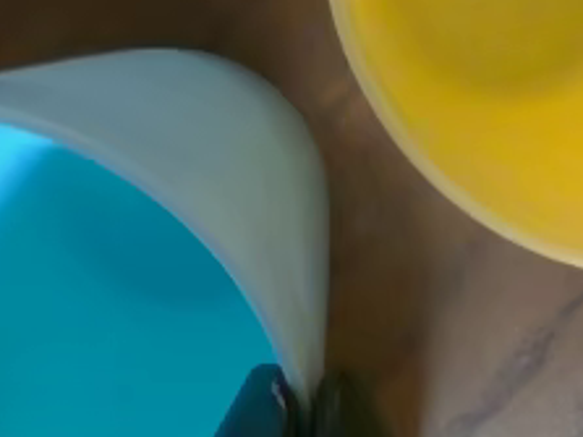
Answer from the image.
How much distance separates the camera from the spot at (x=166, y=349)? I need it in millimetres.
166mm
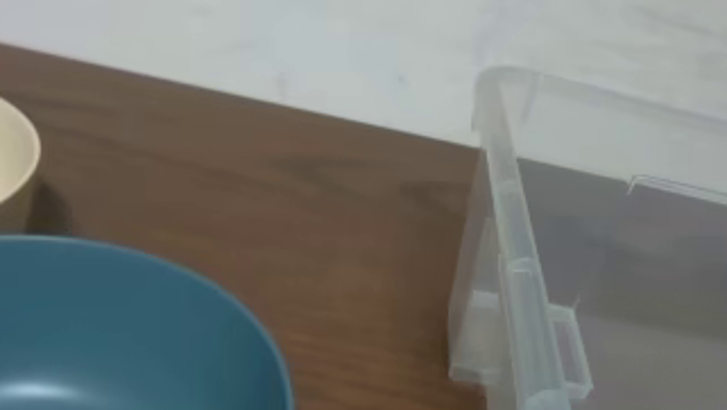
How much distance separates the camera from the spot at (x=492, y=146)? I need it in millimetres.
288mm
